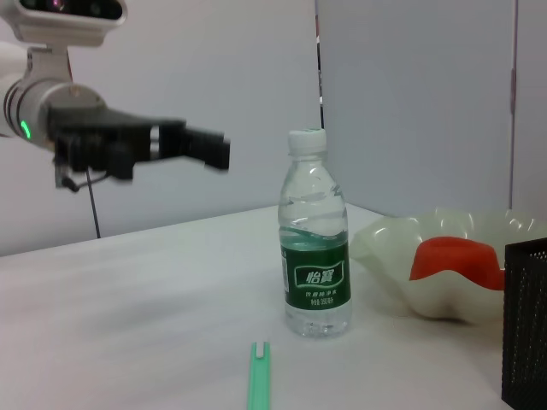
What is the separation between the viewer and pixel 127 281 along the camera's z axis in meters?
0.615

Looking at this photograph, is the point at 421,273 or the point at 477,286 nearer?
the point at 477,286

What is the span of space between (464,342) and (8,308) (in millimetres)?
464

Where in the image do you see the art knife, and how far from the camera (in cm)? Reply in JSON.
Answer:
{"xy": [258, 385], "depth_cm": 37.4}

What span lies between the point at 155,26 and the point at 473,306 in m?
0.613

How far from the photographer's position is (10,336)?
1.628 feet

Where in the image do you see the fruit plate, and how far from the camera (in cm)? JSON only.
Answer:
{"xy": [389, 251], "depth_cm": 57.3}

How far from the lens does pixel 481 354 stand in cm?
40.8

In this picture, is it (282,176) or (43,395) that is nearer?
(43,395)

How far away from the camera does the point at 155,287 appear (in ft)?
1.940

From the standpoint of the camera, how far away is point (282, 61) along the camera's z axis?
2.840 feet

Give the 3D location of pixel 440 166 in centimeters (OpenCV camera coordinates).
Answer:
(21.2, -5.3, 68.2)

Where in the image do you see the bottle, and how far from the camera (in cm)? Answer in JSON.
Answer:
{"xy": [316, 248], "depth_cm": 42.7}

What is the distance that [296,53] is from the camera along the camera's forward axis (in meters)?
0.871

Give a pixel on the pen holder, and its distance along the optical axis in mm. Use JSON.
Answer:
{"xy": [526, 325], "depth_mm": 316}

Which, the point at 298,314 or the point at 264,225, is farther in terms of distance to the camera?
the point at 264,225

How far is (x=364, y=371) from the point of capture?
1.296 ft

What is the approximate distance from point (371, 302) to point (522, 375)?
0.194m

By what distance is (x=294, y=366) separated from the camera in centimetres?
41.0

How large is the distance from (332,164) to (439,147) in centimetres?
26.8

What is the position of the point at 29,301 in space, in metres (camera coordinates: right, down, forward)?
(-0.276, 0.106, 0.578)
